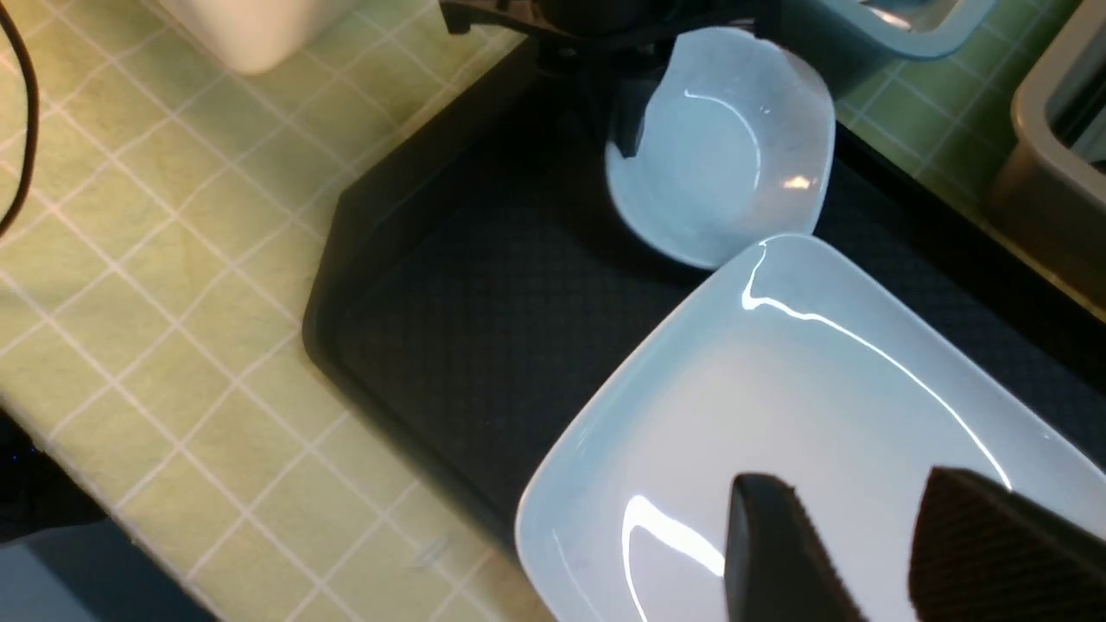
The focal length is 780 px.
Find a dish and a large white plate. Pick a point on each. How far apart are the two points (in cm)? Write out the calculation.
Dish: at (720, 184), depth ≈ 41.7 cm
Large white plate: at (792, 381), depth ≈ 39.7 cm
Difference in the image plane ≈ 10.8 cm
Depth difference = 41.7 − 39.7 = 2.0 cm
Straight-line distance = √(difference in the image plane² + depth difference²) = √(10.8² + 2.0²) = 11.0 cm
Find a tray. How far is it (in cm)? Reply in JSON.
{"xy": [493, 292], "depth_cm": 40.2}
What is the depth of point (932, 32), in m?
0.362
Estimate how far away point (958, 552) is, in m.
0.099
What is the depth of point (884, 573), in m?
0.368
